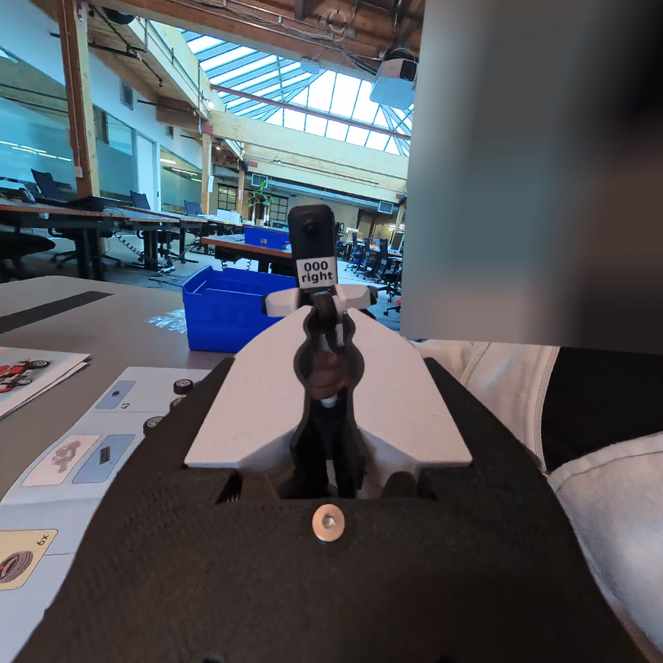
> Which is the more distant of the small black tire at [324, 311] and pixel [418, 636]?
The small black tire at [324, 311]
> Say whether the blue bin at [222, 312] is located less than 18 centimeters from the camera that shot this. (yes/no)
No
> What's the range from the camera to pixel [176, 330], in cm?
48.9 centimeters
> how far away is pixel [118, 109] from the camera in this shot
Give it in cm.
498.7 centimeters
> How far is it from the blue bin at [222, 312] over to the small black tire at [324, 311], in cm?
31.8 centimeters
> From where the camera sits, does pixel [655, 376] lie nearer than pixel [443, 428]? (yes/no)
No
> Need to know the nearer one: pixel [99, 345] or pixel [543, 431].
Pixel [543, 431]
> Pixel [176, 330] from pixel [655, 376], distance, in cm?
56.2 centimeters
